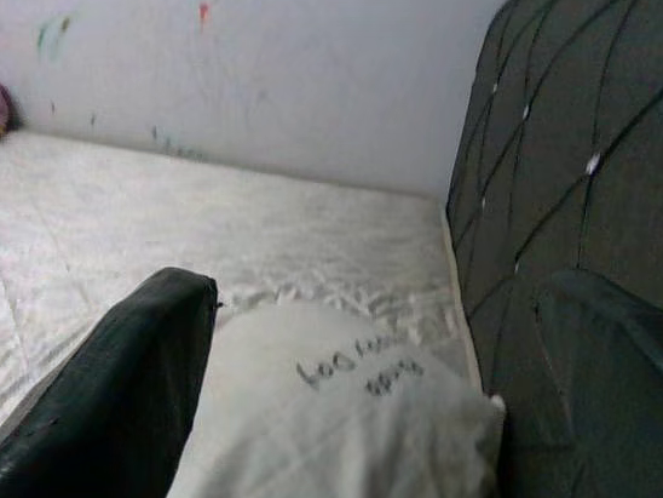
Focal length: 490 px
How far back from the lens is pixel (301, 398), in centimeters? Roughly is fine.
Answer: 39 cm
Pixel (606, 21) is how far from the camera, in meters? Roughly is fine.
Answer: 0.46 m
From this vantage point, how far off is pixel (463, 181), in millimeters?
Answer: 1021 mm
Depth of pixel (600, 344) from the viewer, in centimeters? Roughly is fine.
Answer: 8 cm
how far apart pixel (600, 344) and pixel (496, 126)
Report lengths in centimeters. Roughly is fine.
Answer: 80 cm
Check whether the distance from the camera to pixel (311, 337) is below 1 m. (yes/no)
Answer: yes
